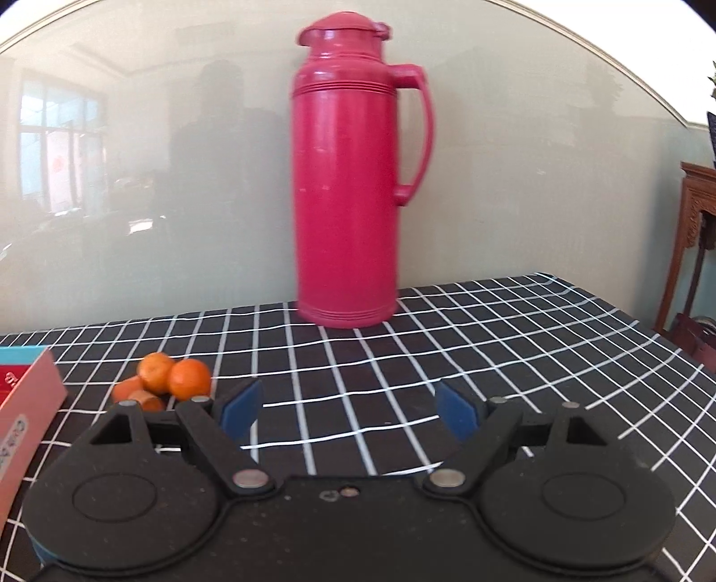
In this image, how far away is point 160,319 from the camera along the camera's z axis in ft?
1.330

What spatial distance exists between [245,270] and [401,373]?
0.901 feet

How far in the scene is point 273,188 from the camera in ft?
1.401

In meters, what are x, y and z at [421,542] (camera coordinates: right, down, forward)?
(0.011, 0.037, 0.041)

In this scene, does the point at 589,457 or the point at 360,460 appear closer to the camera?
the point at 589,457

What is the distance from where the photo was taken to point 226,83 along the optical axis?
354mm

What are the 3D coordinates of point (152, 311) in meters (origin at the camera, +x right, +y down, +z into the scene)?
(-0.301, 0.010, 0.442)

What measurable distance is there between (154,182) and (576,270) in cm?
81.2

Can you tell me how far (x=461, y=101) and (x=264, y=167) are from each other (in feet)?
1.051

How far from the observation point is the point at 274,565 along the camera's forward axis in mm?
36

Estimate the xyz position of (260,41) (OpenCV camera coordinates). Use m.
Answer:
(-0.124, -0.361, 0.339)

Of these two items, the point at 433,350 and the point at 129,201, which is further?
the point at 129,201

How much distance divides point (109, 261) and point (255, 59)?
0.357 m

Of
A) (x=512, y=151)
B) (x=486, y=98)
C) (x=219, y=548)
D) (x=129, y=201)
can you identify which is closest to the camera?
(x=219, y=548)

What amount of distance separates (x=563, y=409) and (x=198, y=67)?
0.511 metres

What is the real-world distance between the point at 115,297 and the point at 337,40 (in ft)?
1.527

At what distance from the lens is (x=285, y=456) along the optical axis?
21.3cm

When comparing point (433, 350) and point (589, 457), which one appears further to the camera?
point (433, 350)

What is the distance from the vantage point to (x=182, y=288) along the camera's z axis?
1.455 ft

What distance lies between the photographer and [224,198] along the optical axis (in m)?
0.415

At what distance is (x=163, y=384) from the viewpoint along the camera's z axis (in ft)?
0.821

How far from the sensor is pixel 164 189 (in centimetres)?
38.8

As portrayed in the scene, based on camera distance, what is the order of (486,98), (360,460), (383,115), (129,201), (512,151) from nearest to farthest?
(360,460), (383,115), (129,201), (486,98), (512,151)
